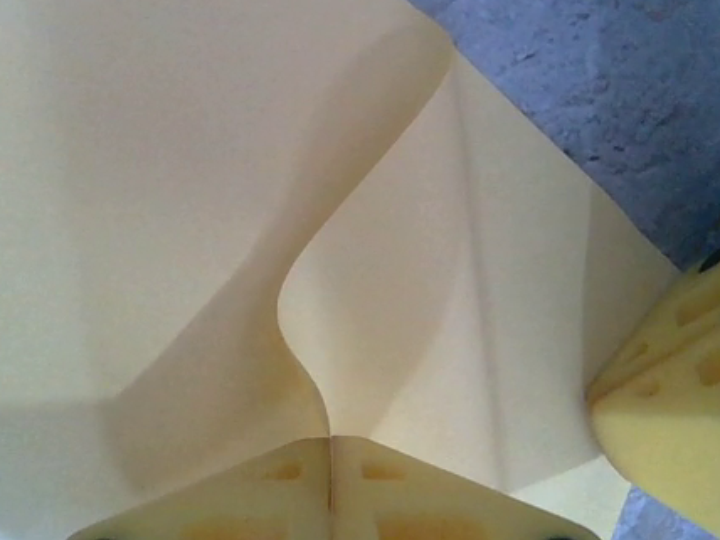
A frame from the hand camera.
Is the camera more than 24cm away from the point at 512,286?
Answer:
no
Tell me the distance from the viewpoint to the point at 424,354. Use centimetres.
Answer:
~11.2cm
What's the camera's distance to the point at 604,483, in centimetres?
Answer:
~13.5cm
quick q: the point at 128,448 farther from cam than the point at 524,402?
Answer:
no
